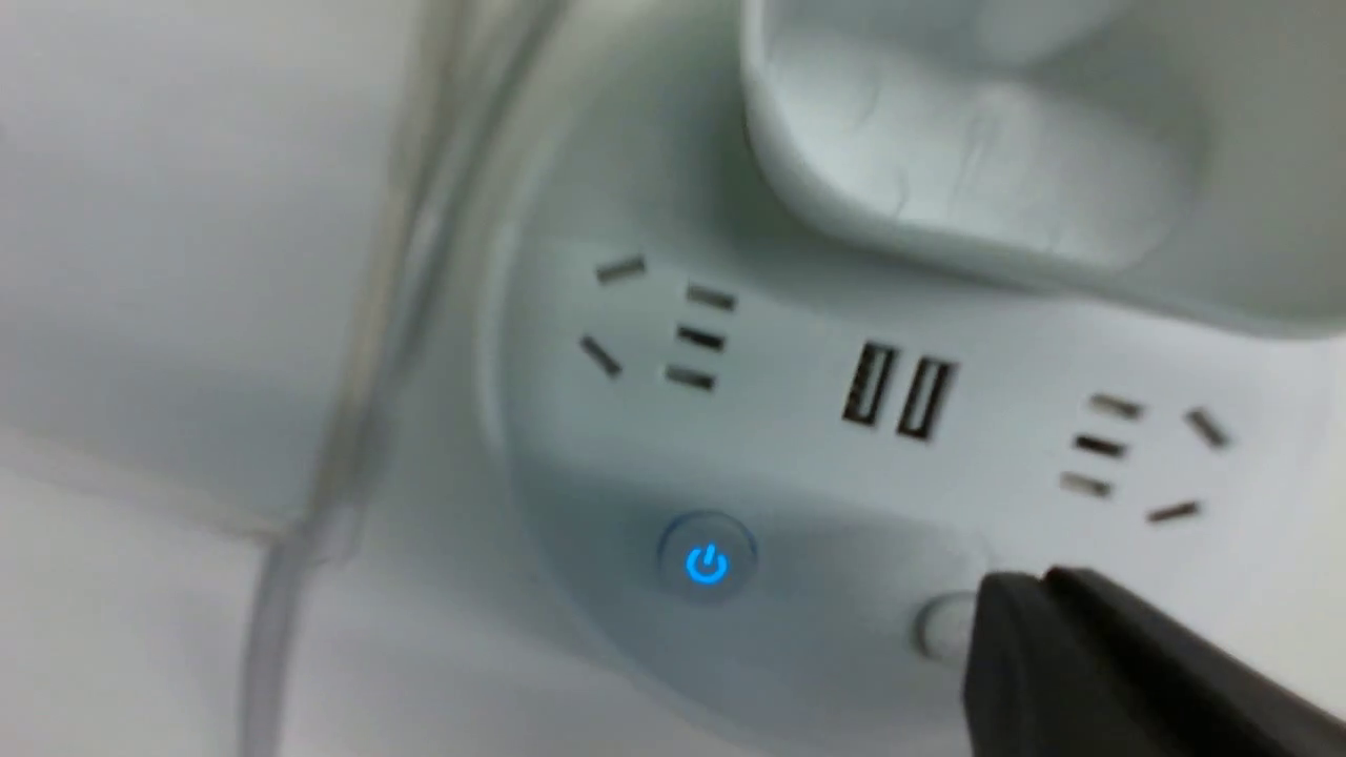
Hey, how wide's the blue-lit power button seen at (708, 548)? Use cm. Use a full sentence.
The physical width of the blue-lit power button seen at (708, 548) comes out to 1.5cm.
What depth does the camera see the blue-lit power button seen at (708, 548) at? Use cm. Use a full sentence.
The depth of the blue-lit power button seen at (708, 548) is 14.9cm.
